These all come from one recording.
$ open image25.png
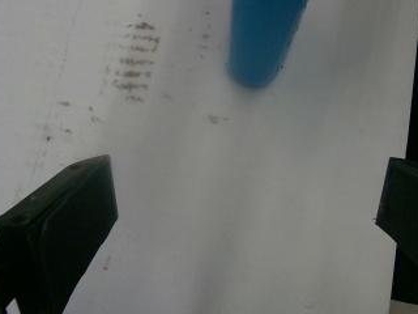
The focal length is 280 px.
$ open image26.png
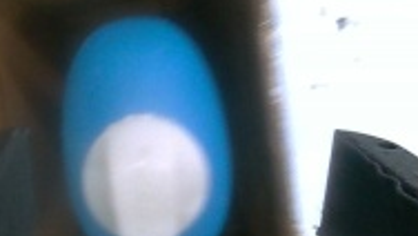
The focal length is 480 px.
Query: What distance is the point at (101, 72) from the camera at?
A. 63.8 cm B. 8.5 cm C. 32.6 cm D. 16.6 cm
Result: D
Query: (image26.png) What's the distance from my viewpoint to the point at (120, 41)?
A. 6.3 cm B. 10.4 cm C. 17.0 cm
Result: C
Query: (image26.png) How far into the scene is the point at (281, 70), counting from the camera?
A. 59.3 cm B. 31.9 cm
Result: B
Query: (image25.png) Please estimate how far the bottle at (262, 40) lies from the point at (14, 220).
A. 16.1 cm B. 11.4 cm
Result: A
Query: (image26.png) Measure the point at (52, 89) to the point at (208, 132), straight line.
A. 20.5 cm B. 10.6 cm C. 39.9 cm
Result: B
